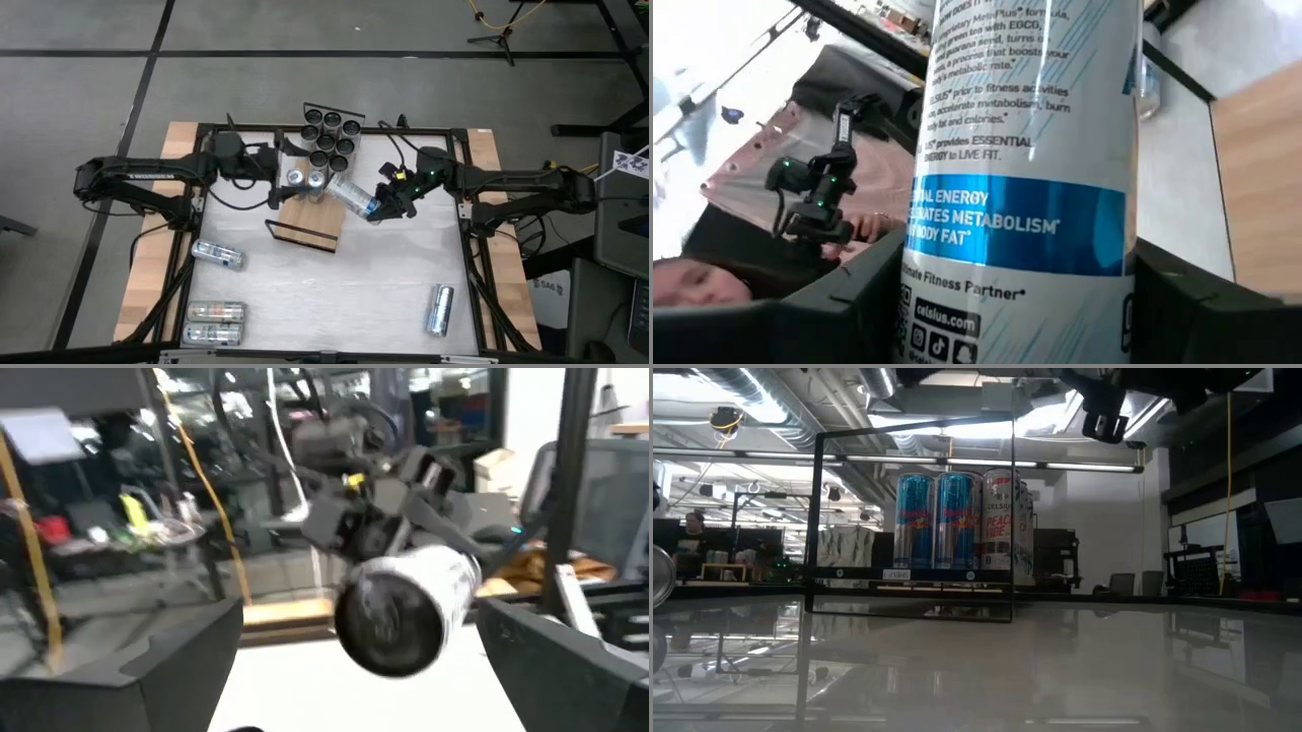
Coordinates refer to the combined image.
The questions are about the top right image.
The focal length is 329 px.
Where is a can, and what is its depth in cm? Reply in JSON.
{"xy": [1028, 152], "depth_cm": 6.4}
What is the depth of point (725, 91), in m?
2.622
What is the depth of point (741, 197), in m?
1.885
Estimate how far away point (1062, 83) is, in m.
0.066
